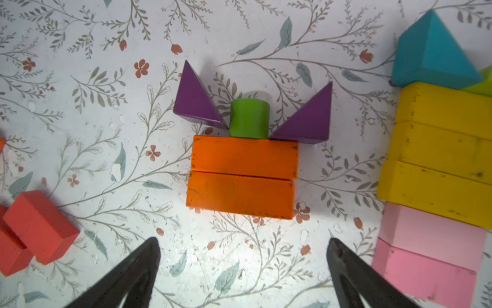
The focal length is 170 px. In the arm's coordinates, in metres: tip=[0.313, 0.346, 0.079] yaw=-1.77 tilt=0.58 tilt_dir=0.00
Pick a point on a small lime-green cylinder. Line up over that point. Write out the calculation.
Small lime-green cylinder: at (249, 118)
Spot straight below the gripper: (253, 218)
Error right in the image ≈ -0.002 m
Error up in the image ≈ 0.079 m
Image right, in the arm's axes = (cos(yaw), sin(yaw)) = (cos(-1.77), sin(-1.77)) = (-0.198, -0.980)
Image up, in the arm's axes = (-sin(yaw), cos(yaw)) = (0.980, -0.198)
Move = error right · image right + error up · image up = -0.002 · (-0.198, -0.980) + 0.079 · (0.980, -0.198) = (0.078, -0.014) m
New position = tip + move = (0.313, 0.346) + (0.078, -0.014) = (0.391, 0.332) m
Distance to move = √(0.078² + (-0.014)²) = 0.079 m
Already lined up (within 0.02 m)? 0.079 ≥ 0.02, so no
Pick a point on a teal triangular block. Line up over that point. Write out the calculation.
Teal triangular block: at (431, 53)
Spot straight below the gripper: (253, 218)
Error right in the image ≈ 0.126 m
Error up in the image ≈ 0.117 m
Image right, in the arm's axes = (cos(yaw), sin(yaw)) = (cos(-1.77), sin(-1.77)) = (-0.198, -0.980)
Image up, in the arm's axes = (-sin(yaw), cos(yaw)) = (0.980, -0.198)
Move = error right · image right + error up · image up = 0.126 · (-0.198, -0.980) + 0.117 · (0.980, -0.198) = (0.090, -0.147) m
New position = tip + move = (0.313, 0.346) + (0.090, -0.147) = (0.403, 0.199) m
Distance to move = √(0.090² + (-0.147)²) = 0.172 m
Already lined up (within 0.02 m)? 0.172 ≥ 0.02, so no
